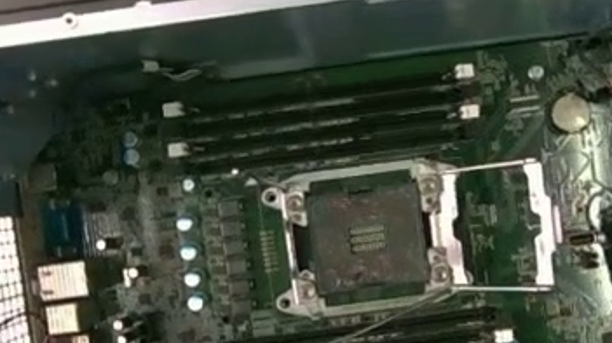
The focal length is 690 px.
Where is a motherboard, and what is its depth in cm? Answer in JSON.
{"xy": [272, 239], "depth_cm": 36.2}
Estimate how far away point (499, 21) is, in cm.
31.5
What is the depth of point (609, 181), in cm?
36.6
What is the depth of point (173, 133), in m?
0.35
